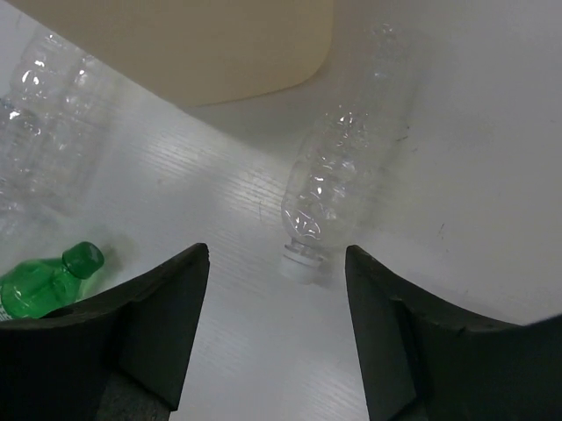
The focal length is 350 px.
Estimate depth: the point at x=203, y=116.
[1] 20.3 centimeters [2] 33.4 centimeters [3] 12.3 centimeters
2
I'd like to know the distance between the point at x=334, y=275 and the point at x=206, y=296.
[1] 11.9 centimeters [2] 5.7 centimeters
1
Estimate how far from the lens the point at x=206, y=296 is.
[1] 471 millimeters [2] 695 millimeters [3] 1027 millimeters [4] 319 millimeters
4
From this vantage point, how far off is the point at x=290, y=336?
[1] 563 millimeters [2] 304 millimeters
2
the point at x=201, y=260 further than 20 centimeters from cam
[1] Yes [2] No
2
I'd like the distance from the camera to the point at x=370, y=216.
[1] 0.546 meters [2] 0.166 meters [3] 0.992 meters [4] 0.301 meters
4
